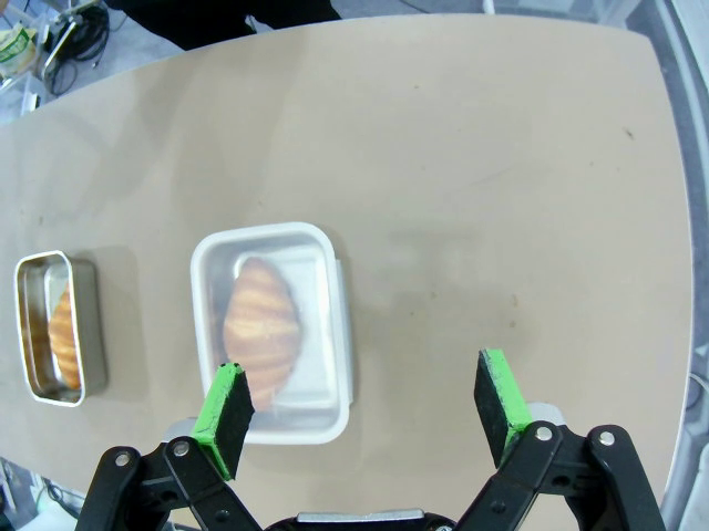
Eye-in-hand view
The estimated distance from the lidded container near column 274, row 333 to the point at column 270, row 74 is 0.274 m.
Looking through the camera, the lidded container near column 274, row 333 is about 0.360 m away.
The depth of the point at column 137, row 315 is 0.416 m.
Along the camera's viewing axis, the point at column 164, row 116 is 0.412 m out.
